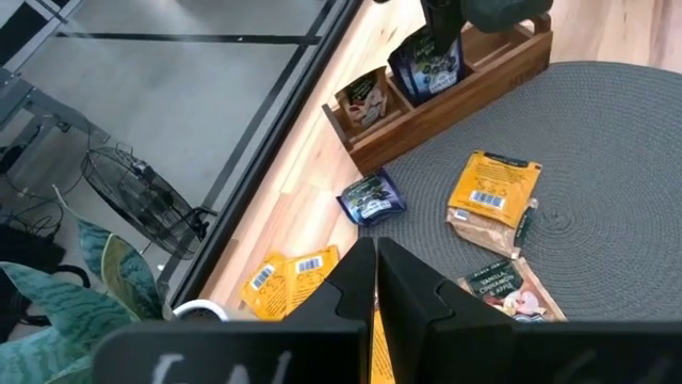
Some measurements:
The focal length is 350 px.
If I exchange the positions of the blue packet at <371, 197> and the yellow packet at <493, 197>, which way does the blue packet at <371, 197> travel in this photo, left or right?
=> Right
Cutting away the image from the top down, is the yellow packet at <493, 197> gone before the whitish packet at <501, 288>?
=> Yes
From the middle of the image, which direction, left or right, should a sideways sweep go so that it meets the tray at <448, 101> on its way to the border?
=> Right
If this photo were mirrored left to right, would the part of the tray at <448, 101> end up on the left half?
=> Yes
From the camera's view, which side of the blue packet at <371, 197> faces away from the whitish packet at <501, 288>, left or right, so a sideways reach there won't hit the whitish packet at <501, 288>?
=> Left
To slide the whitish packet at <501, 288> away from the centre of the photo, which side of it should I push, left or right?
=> Left
